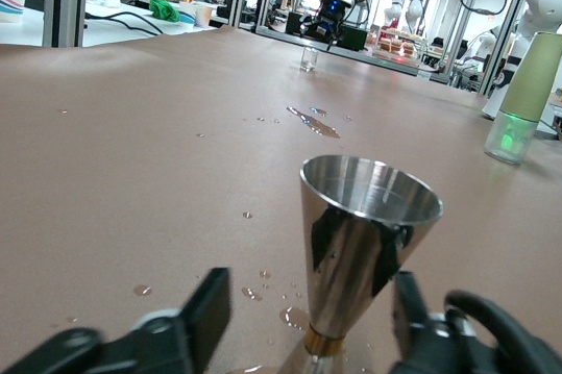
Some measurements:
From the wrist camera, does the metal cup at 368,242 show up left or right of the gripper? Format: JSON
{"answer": "right"}
